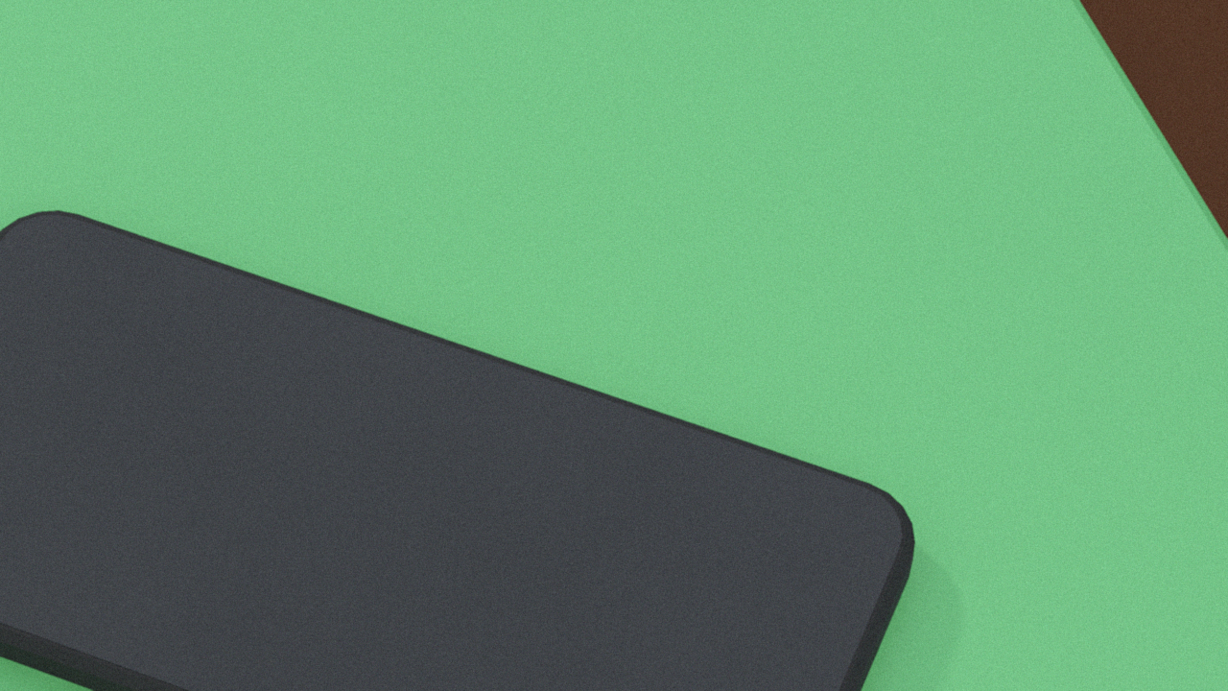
### the depth at the spot at pixel [41, 375]? In meters, please. Format: JSON
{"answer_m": 0.690}

### Say the depth of the spot at pixel [317, 115]. In meters, please. Format: JSON
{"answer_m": 0.727}

### Guess how far the spot at pixel [267, 416] is from the lens. In meters, please. Format: JSON
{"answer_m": 0.686}

### How far is the spot at pixel [777, 617] from where the picture was taken? In meters, please. Format: JSON
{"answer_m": 0.668}

